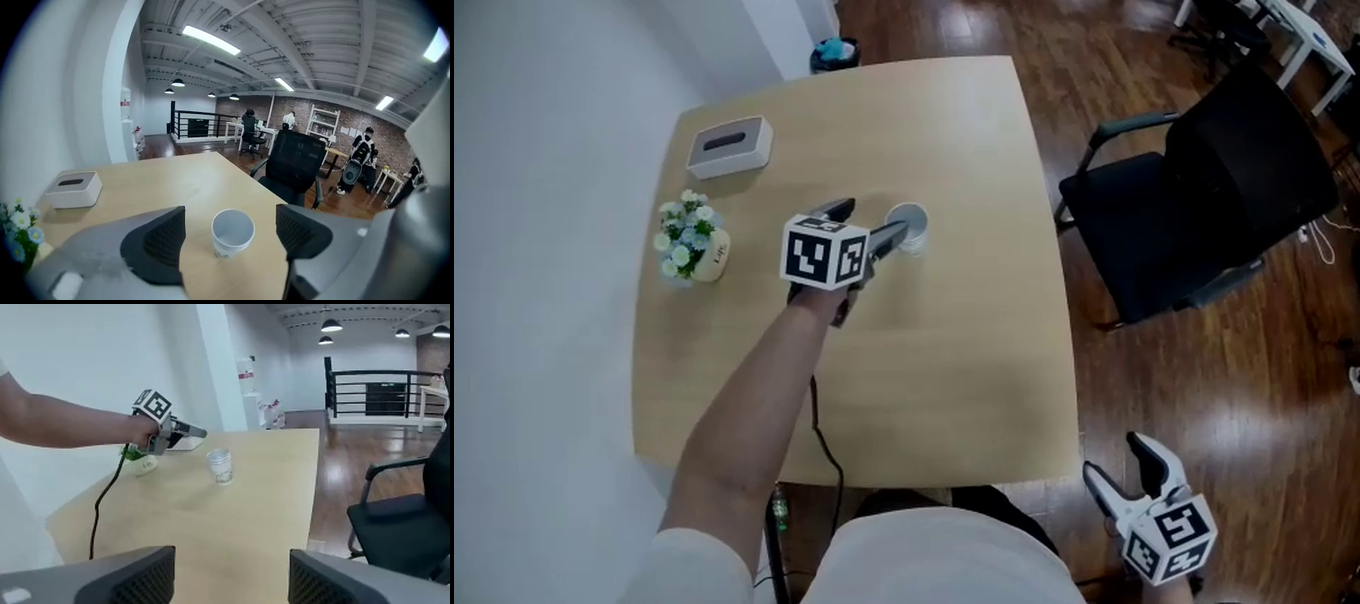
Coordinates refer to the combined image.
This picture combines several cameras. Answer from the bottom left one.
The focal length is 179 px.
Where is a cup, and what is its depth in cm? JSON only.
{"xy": [222, 467], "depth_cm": 53.5}
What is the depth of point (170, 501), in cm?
54.2
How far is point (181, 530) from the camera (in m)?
0.427
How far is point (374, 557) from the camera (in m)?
0.493
